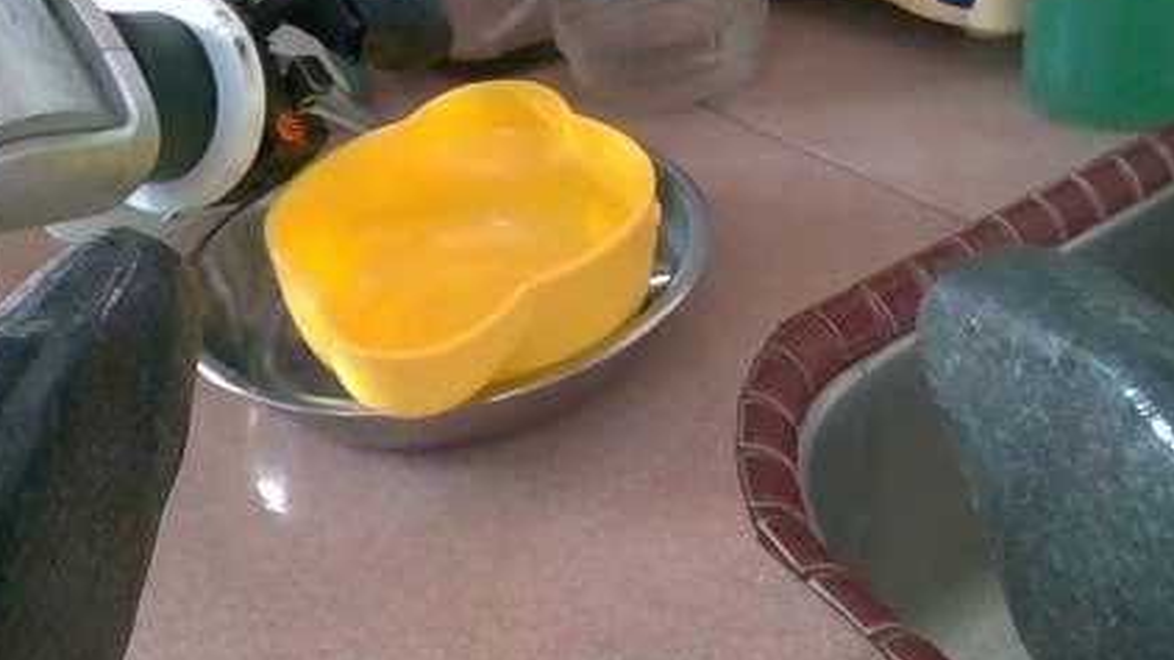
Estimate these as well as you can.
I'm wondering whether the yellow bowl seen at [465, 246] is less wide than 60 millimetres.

No

